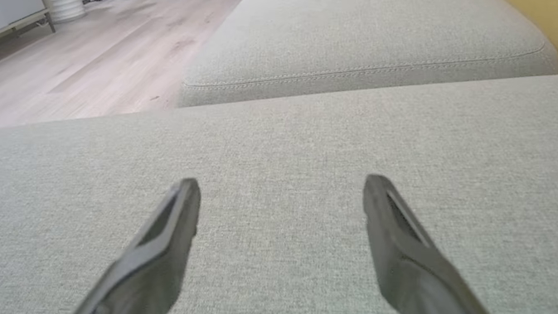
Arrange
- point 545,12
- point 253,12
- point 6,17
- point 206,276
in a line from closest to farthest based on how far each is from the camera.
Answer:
point 206,276 → point 545,12 → point 253,12 → point 6,17

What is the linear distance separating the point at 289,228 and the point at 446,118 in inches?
6.58

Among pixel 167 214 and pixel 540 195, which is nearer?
pixel 167 214

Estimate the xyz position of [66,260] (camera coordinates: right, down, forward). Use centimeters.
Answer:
(-12.4, 6.1, 23.7)

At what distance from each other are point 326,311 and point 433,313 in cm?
12.1

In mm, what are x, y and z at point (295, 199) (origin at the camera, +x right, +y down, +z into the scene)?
(10, 26, 250)

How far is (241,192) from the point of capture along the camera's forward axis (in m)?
0.263

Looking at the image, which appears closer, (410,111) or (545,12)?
(410,111)

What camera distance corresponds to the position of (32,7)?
2623 millimetres

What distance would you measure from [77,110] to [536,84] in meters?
1.503

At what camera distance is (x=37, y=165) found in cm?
34.9

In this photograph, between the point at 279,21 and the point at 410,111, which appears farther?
the point at 279,21

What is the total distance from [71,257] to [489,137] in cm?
28.1

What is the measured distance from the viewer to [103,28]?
266.6 centimetres

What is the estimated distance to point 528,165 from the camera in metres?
0.251

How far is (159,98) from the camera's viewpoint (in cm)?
147.9

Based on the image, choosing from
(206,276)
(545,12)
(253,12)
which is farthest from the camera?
(253,12)

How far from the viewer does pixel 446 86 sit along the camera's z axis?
385mm

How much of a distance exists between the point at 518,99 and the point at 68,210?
1.172ft

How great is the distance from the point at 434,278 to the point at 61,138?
407 millimetres

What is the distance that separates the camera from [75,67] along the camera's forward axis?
1.978m

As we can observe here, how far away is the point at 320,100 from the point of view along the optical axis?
39.4cm

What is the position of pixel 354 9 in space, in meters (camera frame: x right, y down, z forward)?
(0.124, -0.243, 0.673)
